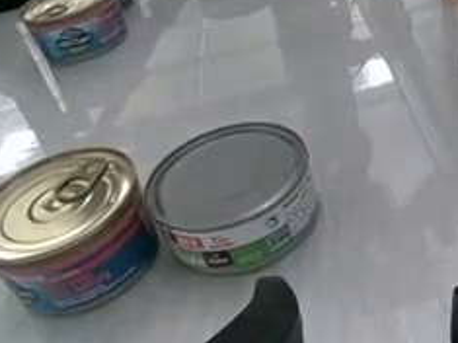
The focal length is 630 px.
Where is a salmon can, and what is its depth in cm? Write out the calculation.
Pixel: (71, 18)
Edge pixels: (31, 33), (120, 10)
Span in the image = √((120 − 31)² + (33 − 10)²) = 92 px
Actual span ≈ 7.7 cm
Depth = focal length × actual span / span in the image = 630 × 7.7 / 92 = 52.7 cm
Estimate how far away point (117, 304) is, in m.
0.31
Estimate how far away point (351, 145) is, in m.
0.38
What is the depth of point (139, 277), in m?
0.32
